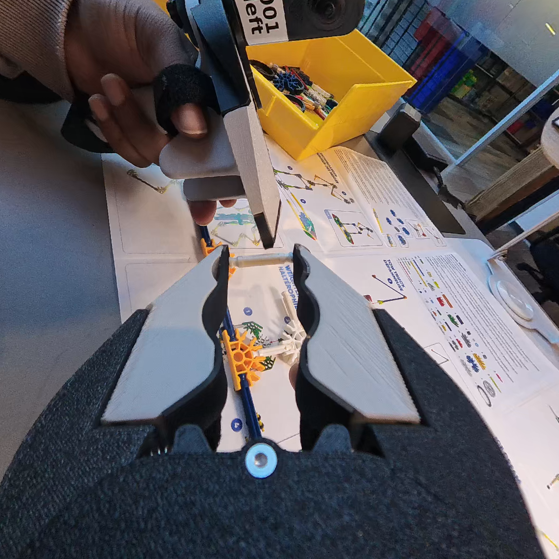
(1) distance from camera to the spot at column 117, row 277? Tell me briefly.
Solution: That's 172 millimetres.
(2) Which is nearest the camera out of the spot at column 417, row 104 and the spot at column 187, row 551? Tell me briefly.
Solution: The spot at column 187, row 551 sits closer.
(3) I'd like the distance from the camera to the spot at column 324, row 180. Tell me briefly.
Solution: The depth is 363 millimetres.
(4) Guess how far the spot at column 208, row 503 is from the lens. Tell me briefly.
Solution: I'd estimate 46 millimetres.
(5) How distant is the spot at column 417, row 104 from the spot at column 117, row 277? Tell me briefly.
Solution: roughly 5379 millimetres
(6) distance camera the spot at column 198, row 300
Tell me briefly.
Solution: Close to 95 millimetres.
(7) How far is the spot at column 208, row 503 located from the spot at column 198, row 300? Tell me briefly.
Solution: My estimate is 59 millimetres.
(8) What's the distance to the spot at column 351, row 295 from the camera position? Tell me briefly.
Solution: Estimated at 102 millimetres.
